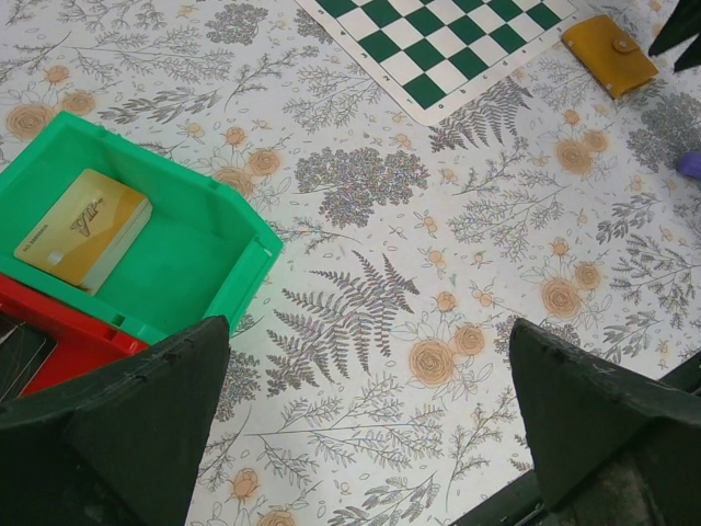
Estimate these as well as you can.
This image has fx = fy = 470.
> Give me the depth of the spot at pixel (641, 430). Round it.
It's about 7 centimeters away.
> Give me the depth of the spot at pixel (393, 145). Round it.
It's about 48 centimeters away.
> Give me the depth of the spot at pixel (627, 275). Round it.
It's about 46 centimeters away.
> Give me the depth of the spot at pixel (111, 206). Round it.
It's about 37 centimeters away.
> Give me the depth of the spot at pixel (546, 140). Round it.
It's about 51 centimeters away.
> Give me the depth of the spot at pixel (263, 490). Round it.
It's about 34 centimeters away.
